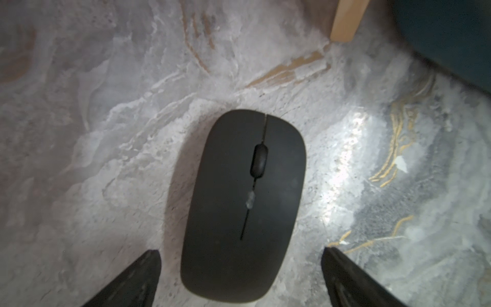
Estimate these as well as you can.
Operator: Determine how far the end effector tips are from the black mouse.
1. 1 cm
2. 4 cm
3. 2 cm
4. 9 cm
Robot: 2.
